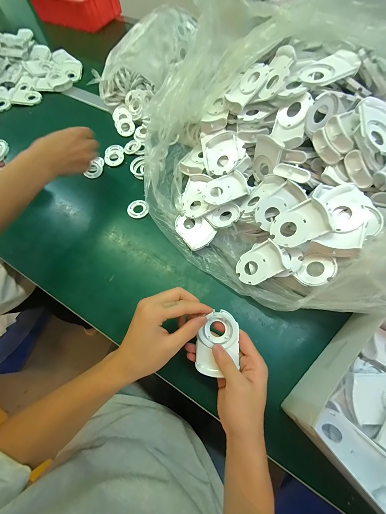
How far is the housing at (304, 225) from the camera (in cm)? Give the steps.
Edges: (272, 240), (327, 212)
True size: about 9.2 cm
Apparent size = sqrt((327 - 272)^2 + (240 - 212)^2) = 62 px
Focal length: about 210 px
Depth = focal length * true size / apparent size = 210 * 9.2 / 62 = 31.2 cm
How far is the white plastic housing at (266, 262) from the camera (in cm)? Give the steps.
Edges: (238, 278), (288, 255)
True size: about 9.0 cm
Apparent size = sqrt((288 - 238)^2 + (278 - 255)^2) = 55 px
Depth = focal length * true size / apparent size = 210 * 9.0 / 55 = 34.4 cm
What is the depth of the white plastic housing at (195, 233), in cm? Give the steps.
Edges: (178, 215), (207, 245)
True size: about 7.9 cm
Apparent size = sqrt((207 - 178)^2 + (245 - 215)^2) = 42 px
Depth = focal length * true size / apparent size = 210 * 7.9 / 42 = 39.5 cm
